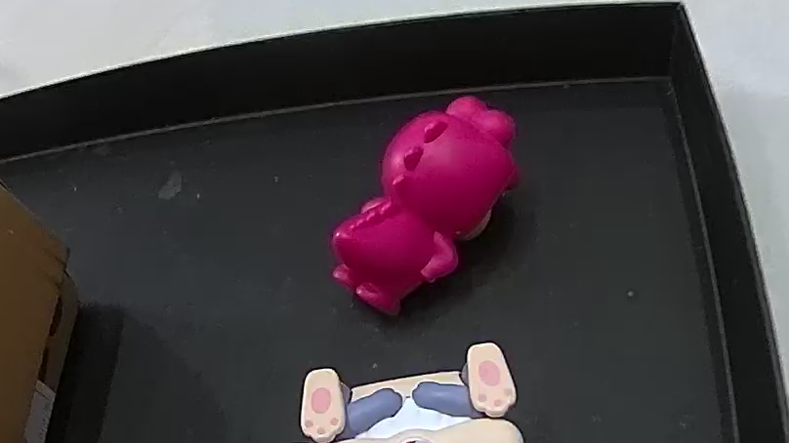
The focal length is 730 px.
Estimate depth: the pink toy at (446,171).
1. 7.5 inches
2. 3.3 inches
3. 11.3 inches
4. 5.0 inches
1

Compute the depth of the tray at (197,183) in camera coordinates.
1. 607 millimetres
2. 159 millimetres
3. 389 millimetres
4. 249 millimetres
4

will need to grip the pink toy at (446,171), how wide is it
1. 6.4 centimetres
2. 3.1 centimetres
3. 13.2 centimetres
2

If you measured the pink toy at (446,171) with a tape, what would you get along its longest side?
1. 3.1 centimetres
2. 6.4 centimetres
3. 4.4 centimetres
2

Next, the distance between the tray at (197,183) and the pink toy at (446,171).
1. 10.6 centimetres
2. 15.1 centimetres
1

